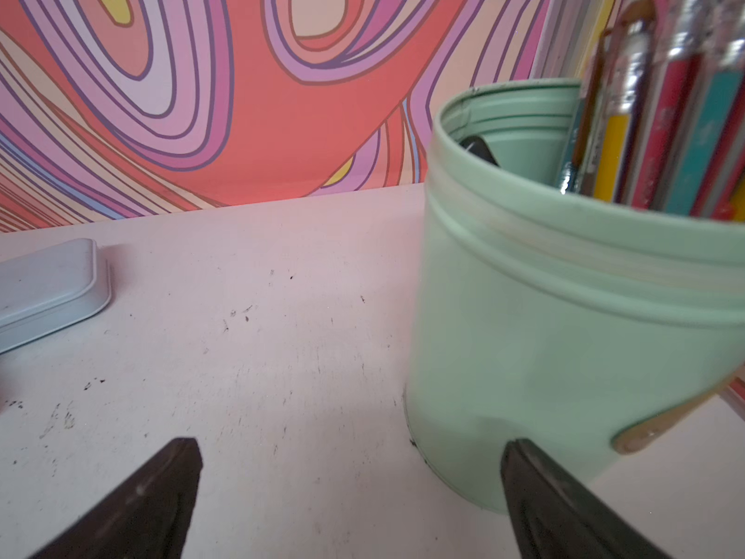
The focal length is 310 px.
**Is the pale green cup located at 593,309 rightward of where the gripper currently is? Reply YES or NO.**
YES

